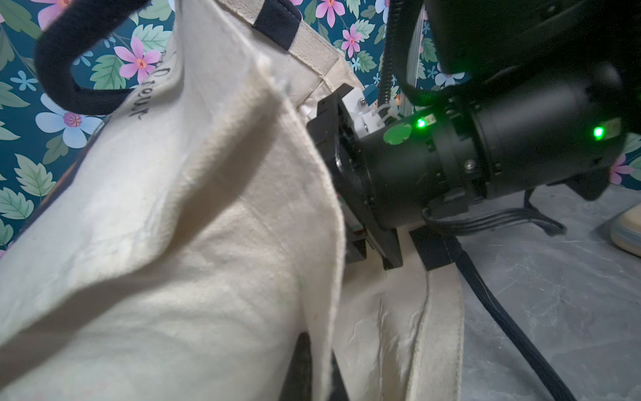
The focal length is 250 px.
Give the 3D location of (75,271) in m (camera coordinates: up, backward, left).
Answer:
(-0.022, -0.081, 0.080)

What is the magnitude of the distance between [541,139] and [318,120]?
0.095 meters

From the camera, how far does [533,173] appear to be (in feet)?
0.351

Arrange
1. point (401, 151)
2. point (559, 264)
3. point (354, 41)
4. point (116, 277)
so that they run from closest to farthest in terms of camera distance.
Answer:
point (116, 277)
point (401, 151)
point (559, 264)
point (354, 41)

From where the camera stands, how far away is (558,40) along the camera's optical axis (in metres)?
0.091

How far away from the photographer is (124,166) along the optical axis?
0.103 m

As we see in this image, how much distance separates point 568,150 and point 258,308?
135 millimetres

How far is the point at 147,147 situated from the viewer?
0.106m

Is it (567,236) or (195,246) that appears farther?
(567,236)

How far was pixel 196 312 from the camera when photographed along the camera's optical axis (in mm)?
94

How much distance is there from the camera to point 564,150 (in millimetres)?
100

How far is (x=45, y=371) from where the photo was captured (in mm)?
86

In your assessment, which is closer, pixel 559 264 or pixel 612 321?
pixel 612 321

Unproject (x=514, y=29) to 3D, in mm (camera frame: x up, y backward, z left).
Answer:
(56, -89, -68)

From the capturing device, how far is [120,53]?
0.435m

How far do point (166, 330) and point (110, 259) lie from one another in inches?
1.27

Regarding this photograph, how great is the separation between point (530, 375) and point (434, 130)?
23.4 centimetres

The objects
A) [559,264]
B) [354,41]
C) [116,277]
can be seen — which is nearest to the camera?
[116,277]

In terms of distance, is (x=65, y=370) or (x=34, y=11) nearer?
(x=65, y=370)

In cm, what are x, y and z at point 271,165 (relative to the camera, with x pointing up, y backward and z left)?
(0.9, -7.2, 1.4)

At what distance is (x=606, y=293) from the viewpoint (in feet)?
0.912

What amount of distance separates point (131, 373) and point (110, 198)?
0.203ft
